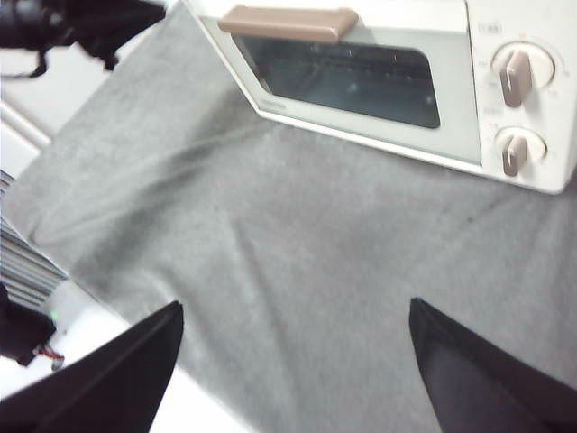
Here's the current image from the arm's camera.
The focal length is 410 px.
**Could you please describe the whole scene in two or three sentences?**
A white toaster oven with a brownish handle and two knobs sits at the back of a surface covered with a wrinkled grey cloth. Two dark gripper fingers reach in from the bottom edge, and blurry black objects appear at the upper left and lower left. Nothing is being held between the fingers.

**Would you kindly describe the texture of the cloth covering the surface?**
Soft-looking, with wrinkles and creases

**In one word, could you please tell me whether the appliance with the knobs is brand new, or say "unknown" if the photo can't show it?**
Unknown

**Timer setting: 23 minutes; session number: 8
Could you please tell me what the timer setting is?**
23 minutes

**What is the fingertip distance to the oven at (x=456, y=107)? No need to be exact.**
26 cm

